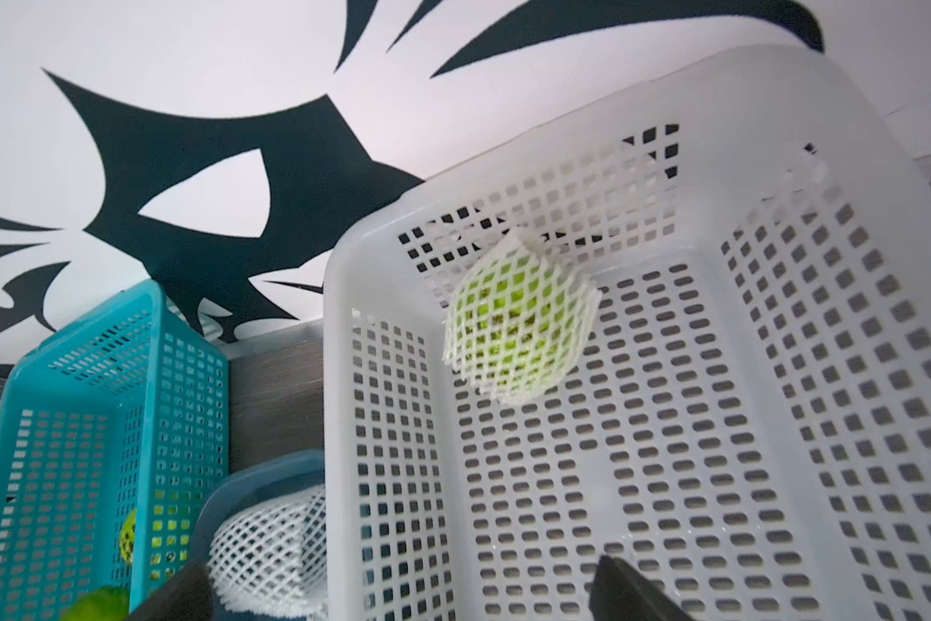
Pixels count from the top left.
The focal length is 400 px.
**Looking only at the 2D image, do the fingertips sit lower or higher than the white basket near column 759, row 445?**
In the 2D image, the fingertips appear lower than the white basket near column 759, row 445.

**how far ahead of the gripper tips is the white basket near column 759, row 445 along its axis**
Counting only the direction the gripper points, the white basket near column 759, row 445 is ahead of the jaw tips by 11.4 cm.

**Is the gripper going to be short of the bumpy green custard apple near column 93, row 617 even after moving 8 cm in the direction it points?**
yep

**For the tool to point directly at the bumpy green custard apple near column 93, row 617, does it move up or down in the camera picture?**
In the camera picture, the vertical way to aim at the bumpy green custard apple near column 93, row 617 is down.

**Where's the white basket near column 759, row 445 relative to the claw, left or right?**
To center on the white basket near column 759, row 445, the arm must translate right.

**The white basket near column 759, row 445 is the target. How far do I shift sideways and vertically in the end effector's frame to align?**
Aligning the claw with the white basket near column 759, row 445 in the gripper's own frame takes 19.1 cm right and 5.5 cm down.

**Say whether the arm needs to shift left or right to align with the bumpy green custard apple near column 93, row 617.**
Relative to the end effector, the bumpy green custard apple near column 93, row 617 falls on the left.

